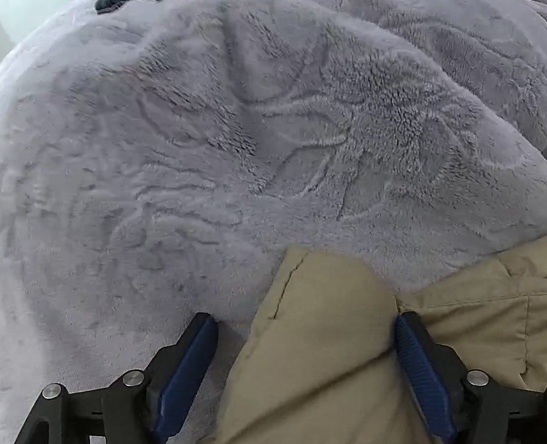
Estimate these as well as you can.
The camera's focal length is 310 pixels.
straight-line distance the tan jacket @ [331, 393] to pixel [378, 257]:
0.053 meters.
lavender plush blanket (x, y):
[203, 137]
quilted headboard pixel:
No quilted headboard in view.
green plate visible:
No.
